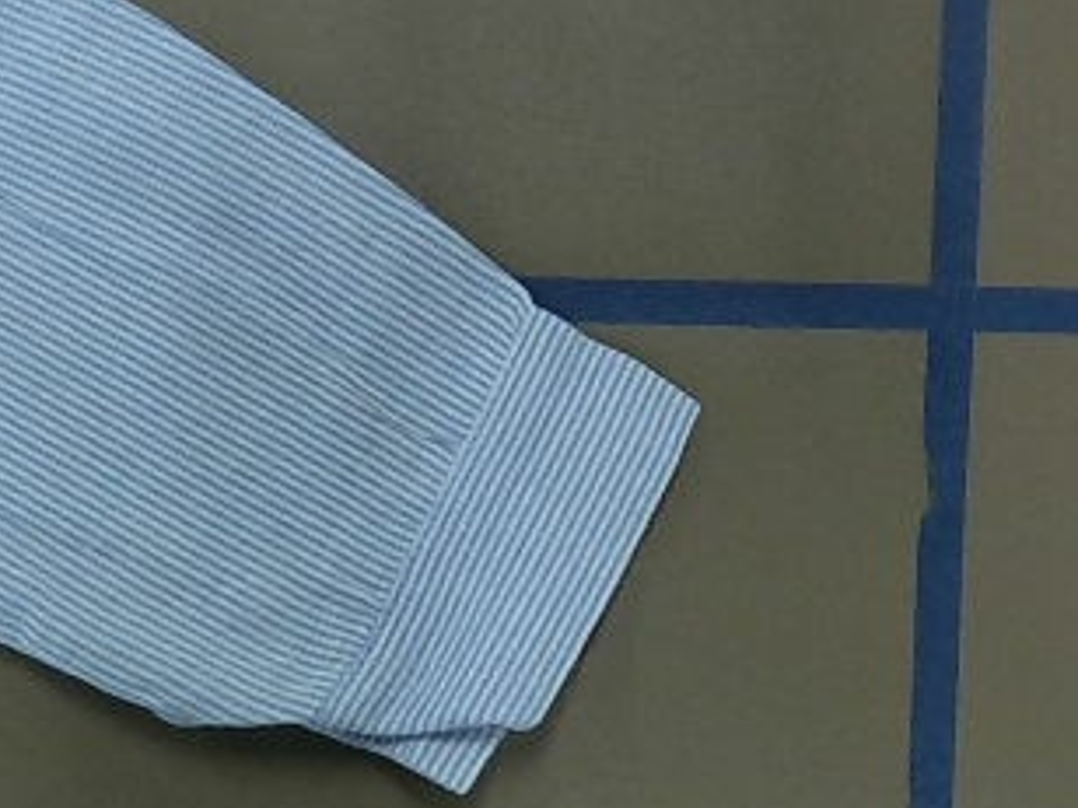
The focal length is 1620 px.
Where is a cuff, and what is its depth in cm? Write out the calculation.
Pixel: (565, 463)
Edges: (406, 768), (622, 356)
Span in pixels = √((622 − 406)² + (768 − 356)²) = 465 px
Physical span ≈ 10.2 cm
Depth = focal length × physical span ÷ span in pixels = 1620 × 10.2 ÷ 465 = 35.5 cm
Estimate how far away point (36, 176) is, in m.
0.363
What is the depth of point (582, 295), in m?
0.360
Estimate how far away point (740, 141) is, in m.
0.357
